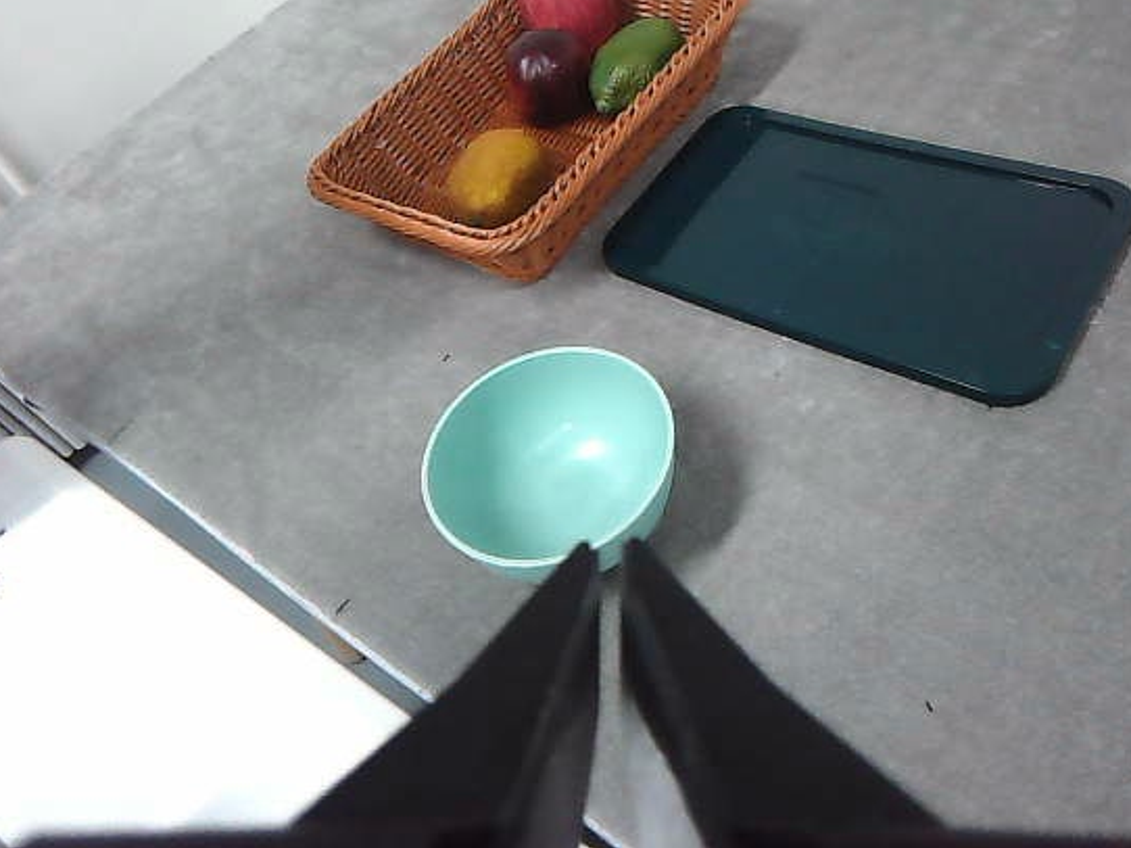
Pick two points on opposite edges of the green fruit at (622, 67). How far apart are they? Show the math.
Actual span ≈ 7.5 cm
Opposite edges: (592, 101), (666, 19)
Span in the image = √((666 − 592)² + (101 − 19)²) = 110 px
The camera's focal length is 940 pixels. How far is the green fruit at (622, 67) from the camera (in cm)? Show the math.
Distance from the camera = focal length × actual span ÷ span in the image = 940 × 7.5 ÷ 110 = 64.1 cm
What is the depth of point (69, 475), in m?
0.57
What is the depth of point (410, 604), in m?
0.46
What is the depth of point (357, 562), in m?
0.48
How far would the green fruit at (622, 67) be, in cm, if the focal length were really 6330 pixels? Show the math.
Distance from the camera = focal length × actual span ÷ span in the image = 6330 × 7.5 ÷ 110 = 431.6 cm
